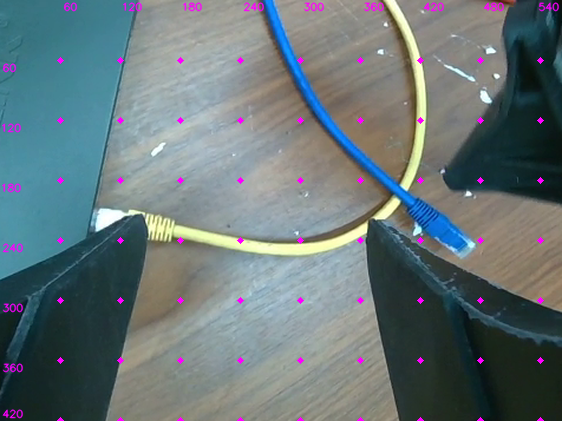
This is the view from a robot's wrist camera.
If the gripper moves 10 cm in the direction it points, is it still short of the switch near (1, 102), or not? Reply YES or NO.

NO

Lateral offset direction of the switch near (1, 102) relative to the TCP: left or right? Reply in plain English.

Looks like left.

